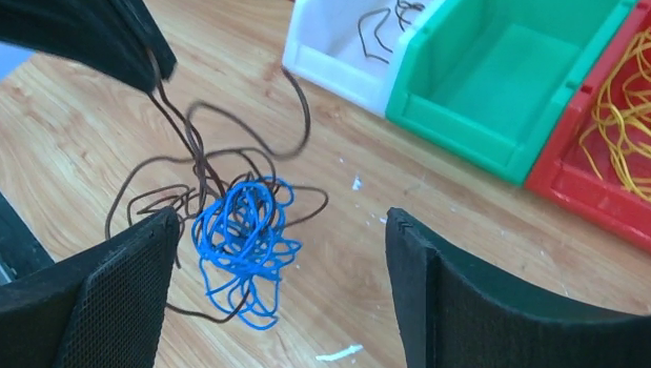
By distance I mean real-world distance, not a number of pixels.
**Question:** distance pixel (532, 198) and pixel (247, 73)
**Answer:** Looks like 0.303 m.

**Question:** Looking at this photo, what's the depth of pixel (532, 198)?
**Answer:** Pixel (532, 198) sits about 0.359 m away.

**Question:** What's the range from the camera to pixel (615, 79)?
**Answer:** Somewhere near 0.365 m.

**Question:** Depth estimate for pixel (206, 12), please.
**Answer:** It's roughly 0.545 m from the lens.

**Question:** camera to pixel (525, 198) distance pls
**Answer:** It's about 0.360 m away.

